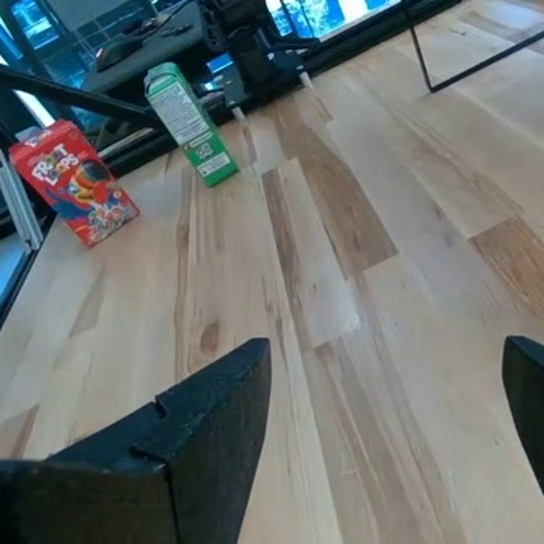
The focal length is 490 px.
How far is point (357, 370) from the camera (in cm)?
29.1
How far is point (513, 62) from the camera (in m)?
0.50
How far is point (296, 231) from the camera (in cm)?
42.8
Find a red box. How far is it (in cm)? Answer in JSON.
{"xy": [56, 160], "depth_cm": 52.4}
